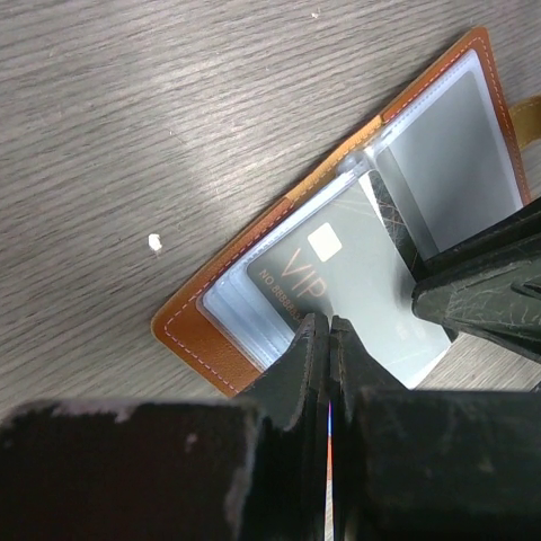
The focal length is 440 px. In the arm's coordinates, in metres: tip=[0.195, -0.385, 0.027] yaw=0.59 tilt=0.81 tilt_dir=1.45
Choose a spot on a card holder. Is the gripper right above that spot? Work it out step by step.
Card holder: pixel (179, 326)
Spot straight below the gripper: (305, 314)
Gap right in the image ≈ -0.045 m
Gap up in the image ≈ 0.008 m (measured parallel to the ground, though from here the point appears below the landing spot)
Image right, in the arm's axes = (cos(yaw), sin(yaw)) = (cos(0.59), sin(0.59)) = (0.831, 0.556)
Image up, in the arm's axes = (-sin(yaw), cos(yaw)) = (-0.556, 0.831)
Move = gap right × image right + gap up × image up = -0.045 × (0.831, 0.556) + 0.008 × (-0.556, 0.831) = (-0.042, -0.018) m
Target = tip + move = (0.195, -0.385) + (-0.042, -0.018) = (0.153, -0.403) m
Distance to move = √((-0.042)² + (-0.018)²) = 0.046 m
Lined up (within 0.02 m)? 0.046 ≥ 0.02, so no
